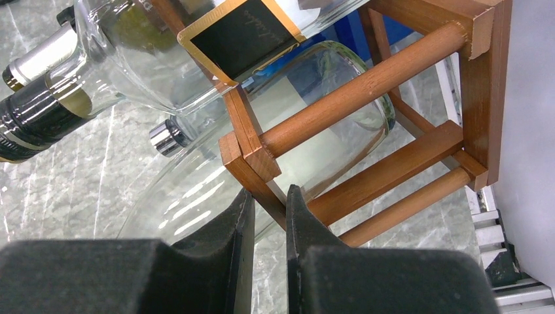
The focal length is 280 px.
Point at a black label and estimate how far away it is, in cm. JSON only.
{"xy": [247, 38], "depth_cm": 12.9}
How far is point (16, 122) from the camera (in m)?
0.140
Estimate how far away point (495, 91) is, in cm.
13.6
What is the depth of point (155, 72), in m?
0.141
